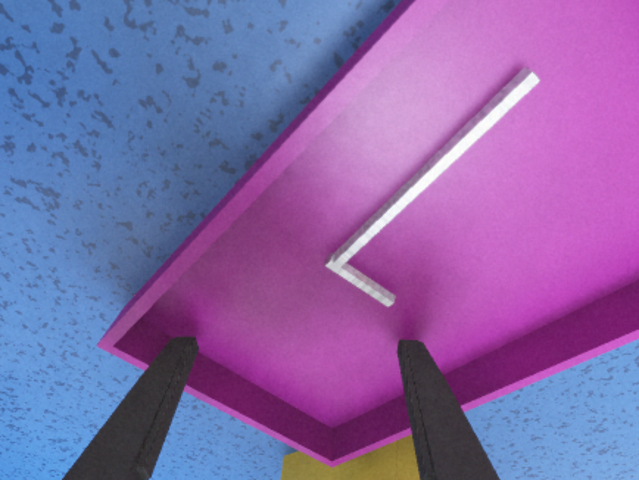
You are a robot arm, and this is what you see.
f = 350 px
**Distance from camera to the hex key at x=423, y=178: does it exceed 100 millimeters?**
nope

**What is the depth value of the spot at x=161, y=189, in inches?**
Approximately 3.5 inches.

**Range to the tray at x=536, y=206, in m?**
That's 0.083 meters.

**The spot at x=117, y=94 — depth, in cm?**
Roughly 7.8 centimeters.

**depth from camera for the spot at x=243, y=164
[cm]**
Maybe 8.5 centimeters.

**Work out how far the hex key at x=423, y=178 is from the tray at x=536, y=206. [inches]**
They're about 1.2 inches apart.

